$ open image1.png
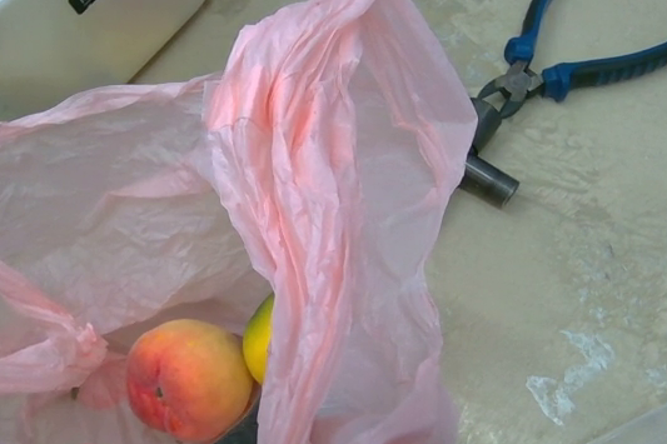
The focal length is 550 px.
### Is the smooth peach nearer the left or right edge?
Left

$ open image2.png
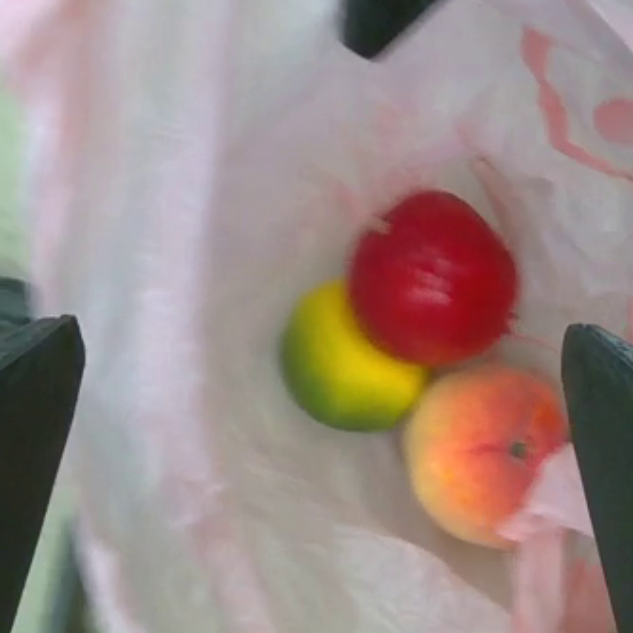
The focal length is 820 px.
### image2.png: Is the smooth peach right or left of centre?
Right

